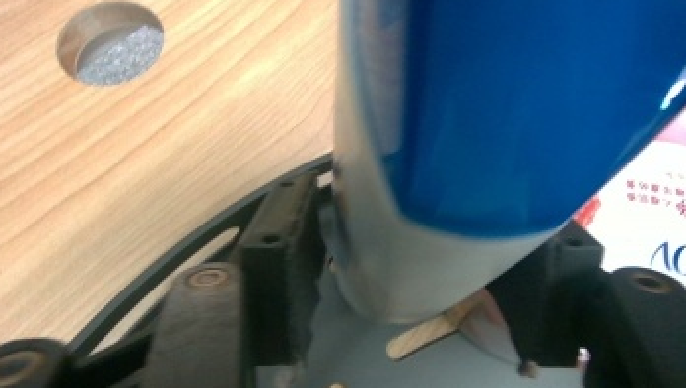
> From this vantage point, how far off is the point at (182,197)? Give it in cm.
Close to 18.7 centimeters.
> How much deeper does the point at (292,40) sit in the image than the point at (340,318)? Give it in cm.
4.5 centimeters farther.
> Is it the case that the point at (56,50) is closer to the camera than the point at (95,371)? (yes/no)
no
> Estimate the distance between the camera and the point at (154,272). Give it in cm.
Estimated at 13.8 centimeters.
